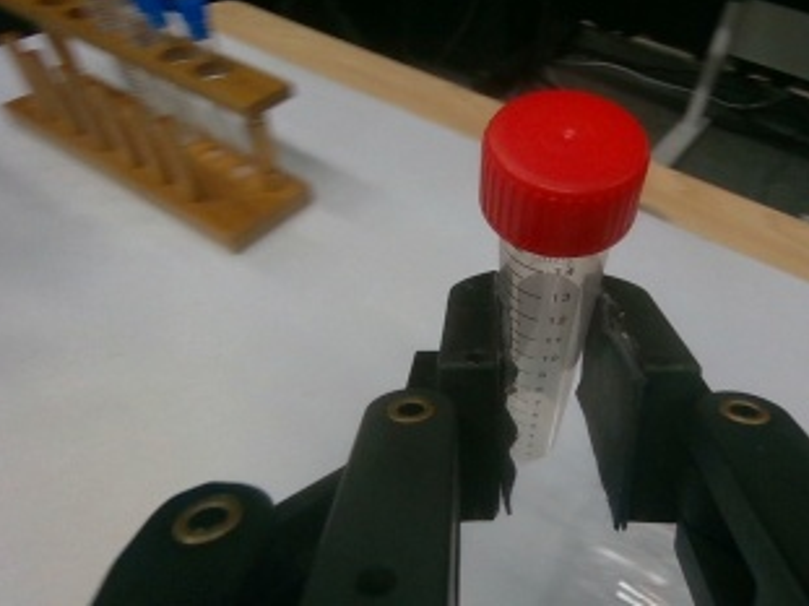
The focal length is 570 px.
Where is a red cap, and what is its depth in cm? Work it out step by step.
Position in the image: (563, 144)
Edge pixels: (565, 92), (565, 256)
Size in the image = 256 − 92 = 164 px
Real size ≈ 1.7 cm
Distance = focal length × real size / size in the image = 570 × 1.7 / 164 = 5.9 cm
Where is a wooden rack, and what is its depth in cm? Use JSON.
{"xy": [219, 183], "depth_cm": 36.5}
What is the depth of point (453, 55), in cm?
158.8
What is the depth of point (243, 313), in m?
0.31
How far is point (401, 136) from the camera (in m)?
0.45
